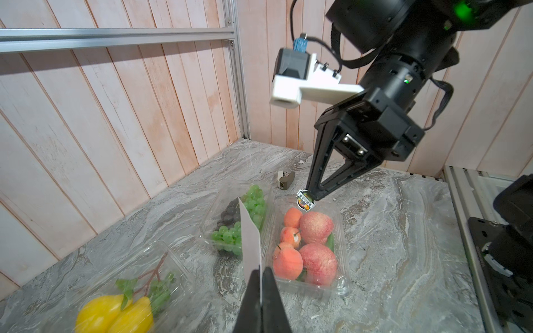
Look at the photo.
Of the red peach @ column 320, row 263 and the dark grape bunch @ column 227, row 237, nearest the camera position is the red peach.
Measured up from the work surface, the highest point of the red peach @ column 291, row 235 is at 2.5 inches.
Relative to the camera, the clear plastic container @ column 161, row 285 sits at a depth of 13.2 inches.
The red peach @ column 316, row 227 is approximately 2.3 inches in width.
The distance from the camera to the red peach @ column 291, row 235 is 13.1 inches.
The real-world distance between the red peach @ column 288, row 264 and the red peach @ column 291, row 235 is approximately 2.3 inches.
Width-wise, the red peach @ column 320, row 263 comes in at 2.0 inches.
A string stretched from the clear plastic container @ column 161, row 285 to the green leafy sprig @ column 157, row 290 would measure 0.3 inches.
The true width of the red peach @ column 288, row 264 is 1.6 inches.
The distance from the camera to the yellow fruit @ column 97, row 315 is 10.1 inches.
